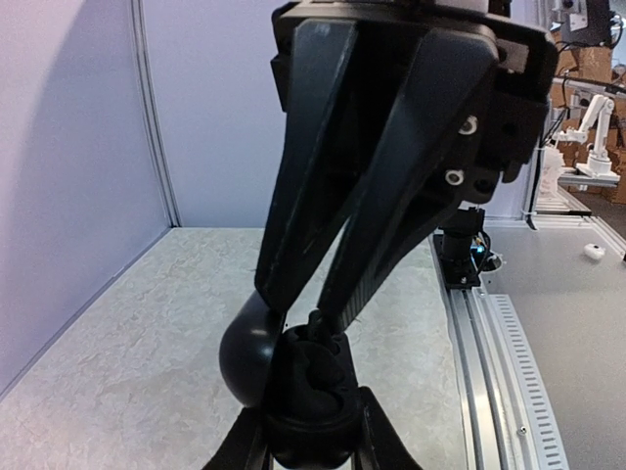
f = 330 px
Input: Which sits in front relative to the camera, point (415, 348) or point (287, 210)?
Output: point (287, 210)
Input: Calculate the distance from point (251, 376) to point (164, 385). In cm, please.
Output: 44.9
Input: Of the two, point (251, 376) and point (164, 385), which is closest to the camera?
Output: point (251, 376)
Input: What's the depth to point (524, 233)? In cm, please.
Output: 71.2
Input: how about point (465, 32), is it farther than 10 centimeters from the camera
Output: no
